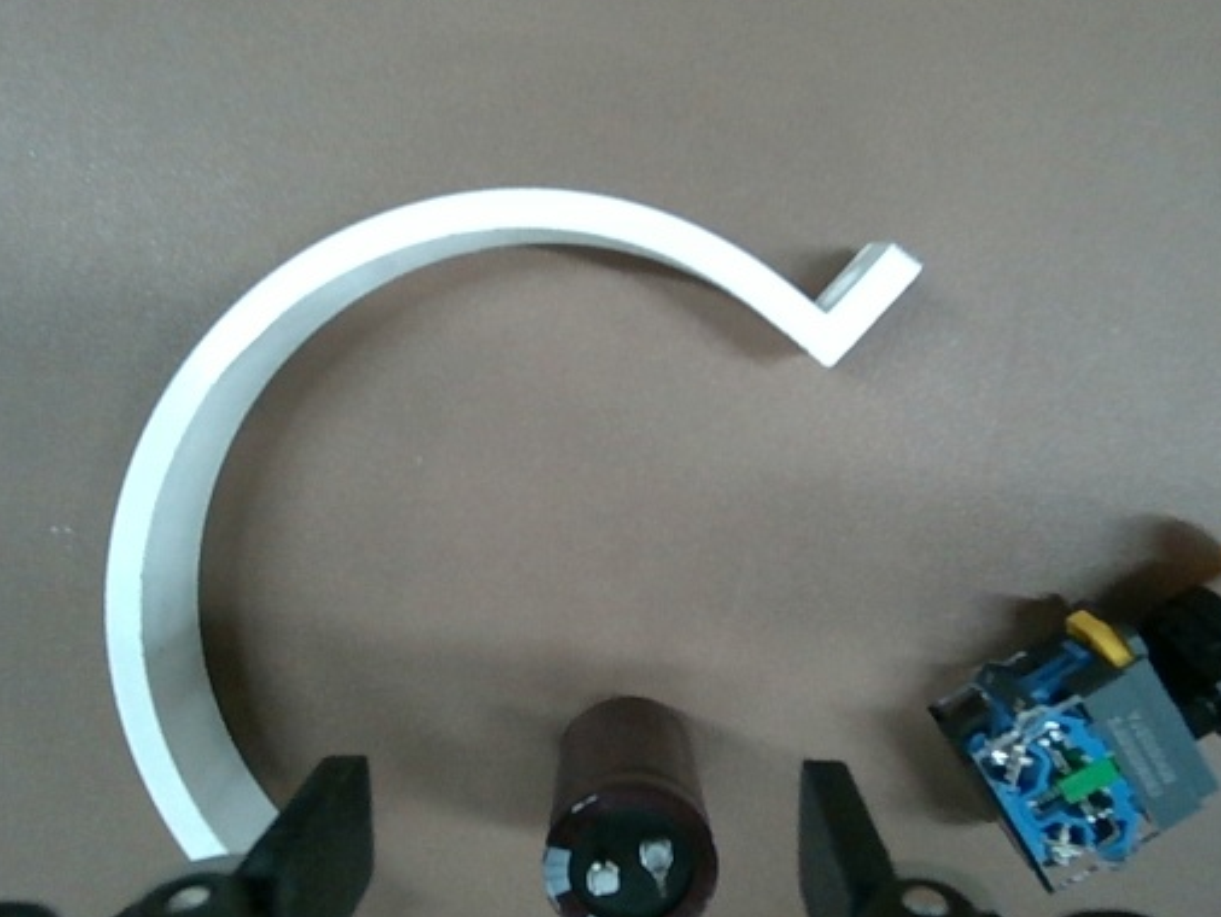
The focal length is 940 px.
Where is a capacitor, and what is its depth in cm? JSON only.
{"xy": [628, 855], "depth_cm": 15.0}
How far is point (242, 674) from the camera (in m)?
0.194
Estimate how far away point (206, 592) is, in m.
0.192
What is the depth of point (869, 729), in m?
0.199
